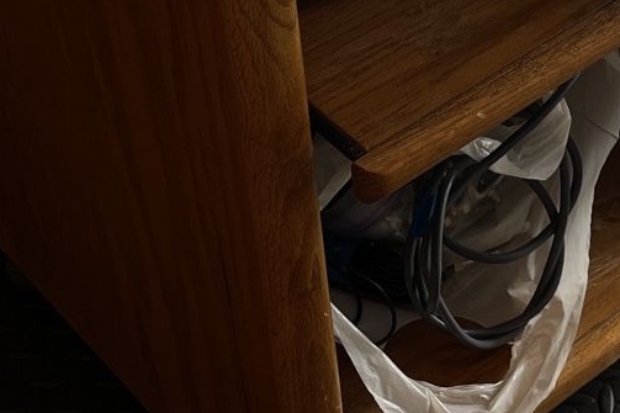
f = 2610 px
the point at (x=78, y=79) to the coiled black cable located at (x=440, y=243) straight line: 0.9 ft
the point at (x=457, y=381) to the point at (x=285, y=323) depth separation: 0.8 ft
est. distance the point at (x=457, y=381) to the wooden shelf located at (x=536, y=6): 1.1 ft
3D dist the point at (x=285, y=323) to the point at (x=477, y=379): 0.9 ft
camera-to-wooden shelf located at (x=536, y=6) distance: 5.5 ft
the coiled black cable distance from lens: 6.0 ft
